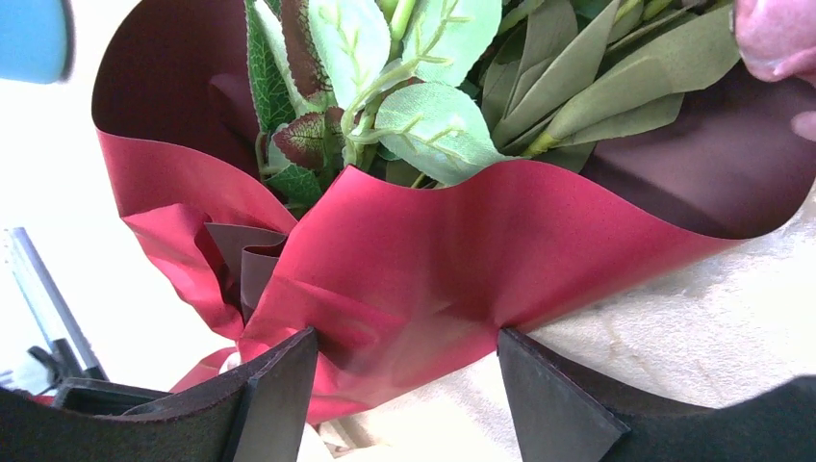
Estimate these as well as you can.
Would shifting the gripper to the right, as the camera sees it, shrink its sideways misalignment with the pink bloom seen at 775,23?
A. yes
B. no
A. yes
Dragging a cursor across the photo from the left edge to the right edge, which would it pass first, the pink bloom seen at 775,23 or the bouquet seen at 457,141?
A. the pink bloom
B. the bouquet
B. the bouquet
